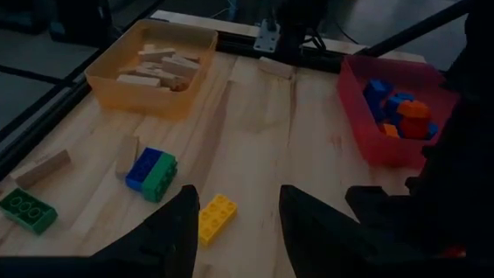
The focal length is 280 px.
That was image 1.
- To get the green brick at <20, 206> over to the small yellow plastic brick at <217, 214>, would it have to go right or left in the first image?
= right
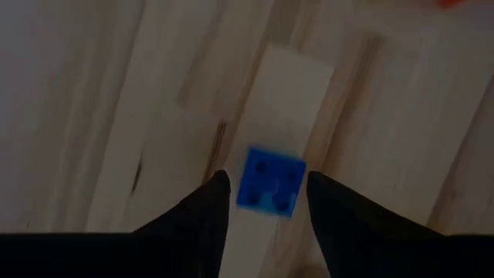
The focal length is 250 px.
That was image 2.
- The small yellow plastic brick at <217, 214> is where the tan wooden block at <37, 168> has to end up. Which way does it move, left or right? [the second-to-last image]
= right
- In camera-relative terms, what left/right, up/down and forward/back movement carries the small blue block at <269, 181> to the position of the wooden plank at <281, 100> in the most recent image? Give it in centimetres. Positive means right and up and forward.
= (0.9, 4.4, 1.9)
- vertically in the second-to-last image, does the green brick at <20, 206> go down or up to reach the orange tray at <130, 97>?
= up
